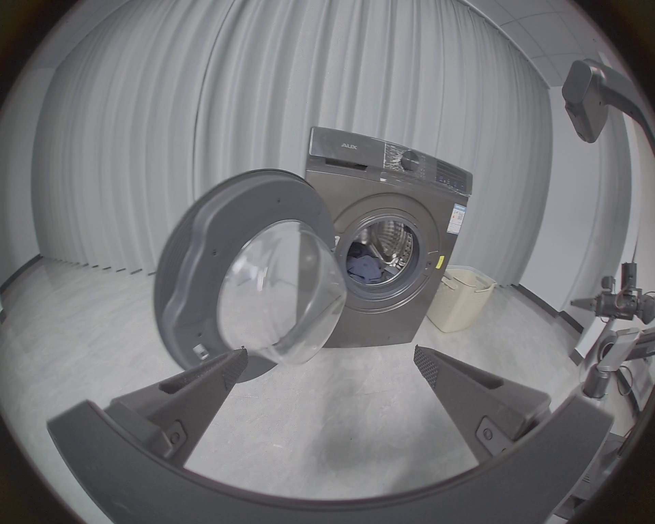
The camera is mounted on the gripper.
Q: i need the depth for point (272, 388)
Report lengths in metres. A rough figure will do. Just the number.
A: 0.56
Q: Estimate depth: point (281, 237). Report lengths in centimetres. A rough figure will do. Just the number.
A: 28
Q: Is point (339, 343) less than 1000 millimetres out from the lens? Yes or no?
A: Yes.
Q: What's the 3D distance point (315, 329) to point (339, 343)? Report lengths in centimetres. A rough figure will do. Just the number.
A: 49
